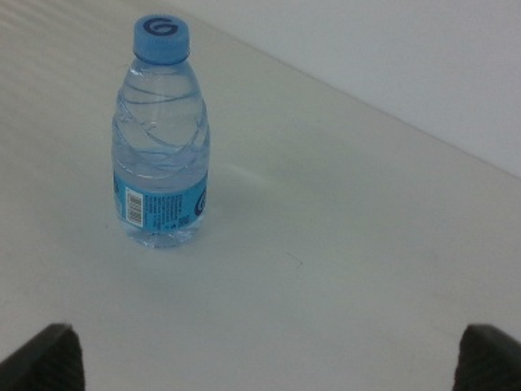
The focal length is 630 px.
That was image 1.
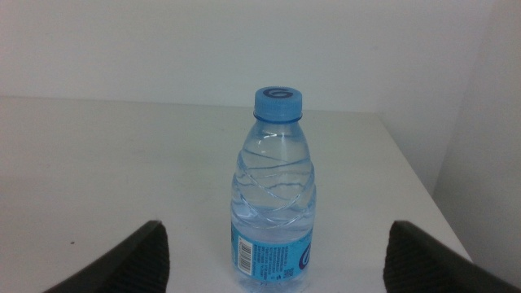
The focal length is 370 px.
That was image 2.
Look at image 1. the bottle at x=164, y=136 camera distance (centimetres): 37.9
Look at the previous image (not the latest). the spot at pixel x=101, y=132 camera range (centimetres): 53.5
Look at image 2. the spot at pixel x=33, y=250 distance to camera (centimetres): 32.4
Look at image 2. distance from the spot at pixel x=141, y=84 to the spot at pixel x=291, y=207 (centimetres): 47.0
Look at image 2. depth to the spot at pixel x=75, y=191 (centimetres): 40.4
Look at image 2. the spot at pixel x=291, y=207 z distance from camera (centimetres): 24.8
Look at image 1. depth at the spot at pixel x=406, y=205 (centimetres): 52.6
